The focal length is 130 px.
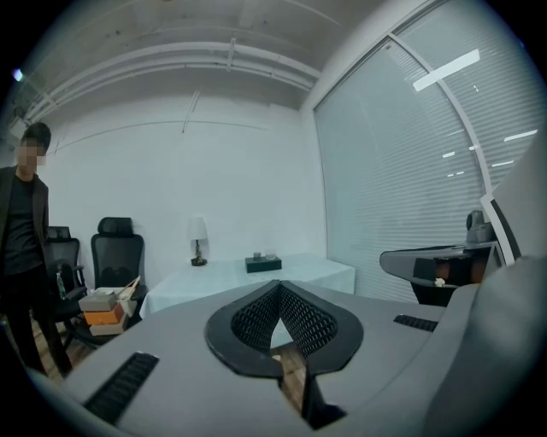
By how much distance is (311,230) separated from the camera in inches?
51.06

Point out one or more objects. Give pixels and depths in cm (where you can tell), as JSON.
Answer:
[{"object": "office chair", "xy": [116, 259]}, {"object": "lamp", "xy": [197, 229], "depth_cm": 89.2}, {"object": "standing person", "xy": [21, 247]}, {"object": "dark tray", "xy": [262, 264], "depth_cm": 83.2}]

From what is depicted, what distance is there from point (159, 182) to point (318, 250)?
1.599 m

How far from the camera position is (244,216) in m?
1.153

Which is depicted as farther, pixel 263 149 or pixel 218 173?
pixel 263 149

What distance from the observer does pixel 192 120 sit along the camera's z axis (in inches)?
39.70

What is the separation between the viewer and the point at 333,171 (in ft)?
3.393

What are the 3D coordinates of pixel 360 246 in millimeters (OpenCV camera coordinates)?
(587, 197, 799)

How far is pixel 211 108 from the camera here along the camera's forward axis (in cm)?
108.0

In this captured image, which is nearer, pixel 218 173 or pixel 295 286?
pixel 295 286

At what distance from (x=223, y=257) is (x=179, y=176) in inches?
32.65

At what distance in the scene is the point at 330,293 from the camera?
0.266 feet

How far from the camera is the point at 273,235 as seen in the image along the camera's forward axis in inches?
48.65

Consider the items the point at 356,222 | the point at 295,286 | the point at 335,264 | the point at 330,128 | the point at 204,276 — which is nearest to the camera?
the point at 295,286

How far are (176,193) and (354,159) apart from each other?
1.466 meters

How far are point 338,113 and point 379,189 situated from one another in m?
0.788

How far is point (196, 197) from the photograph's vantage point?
39.76 inches

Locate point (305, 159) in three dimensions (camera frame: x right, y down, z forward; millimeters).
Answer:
(336, -676, 1380)
